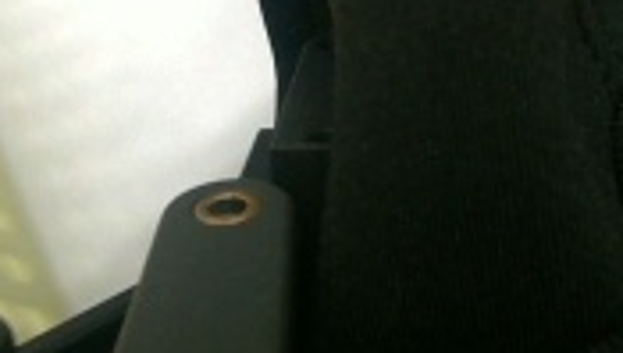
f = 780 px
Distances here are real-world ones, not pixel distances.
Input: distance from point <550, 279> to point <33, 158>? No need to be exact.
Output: 0.20 metres.
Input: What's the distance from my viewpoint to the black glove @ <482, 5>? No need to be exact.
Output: 0.07 metres.
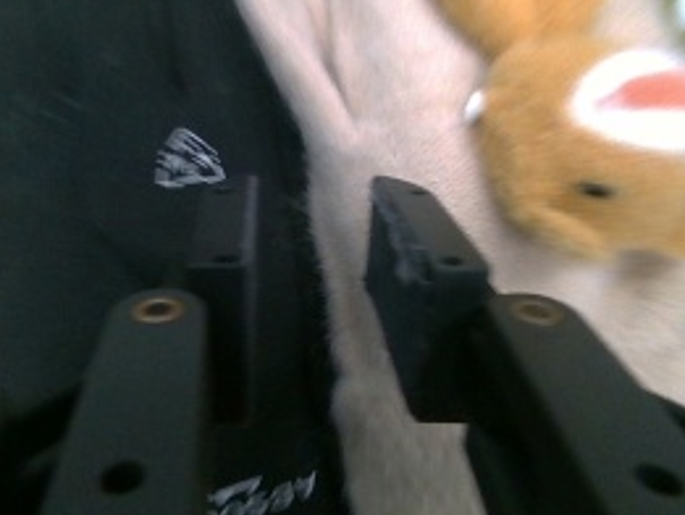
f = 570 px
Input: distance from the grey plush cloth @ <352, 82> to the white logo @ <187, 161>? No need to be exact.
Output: 0.04 metres.
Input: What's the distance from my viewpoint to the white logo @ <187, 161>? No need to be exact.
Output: 0.13 metres.
